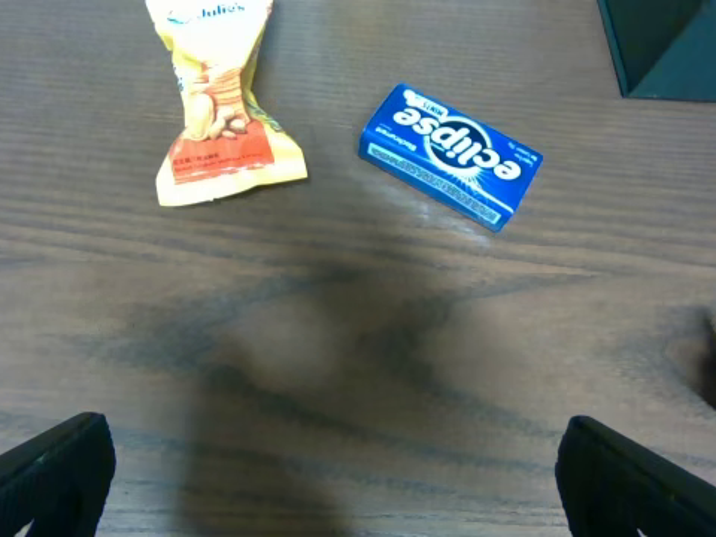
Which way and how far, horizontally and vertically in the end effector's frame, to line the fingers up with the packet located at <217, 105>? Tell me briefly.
Move 50 millimeters to the left and 44 millimeters up.
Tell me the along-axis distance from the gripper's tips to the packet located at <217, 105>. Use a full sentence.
Ignoring sideways offset, the packet located at <217, 105> is ahead of the fingertips along the gripper's pointing direction by 149 millimeters.
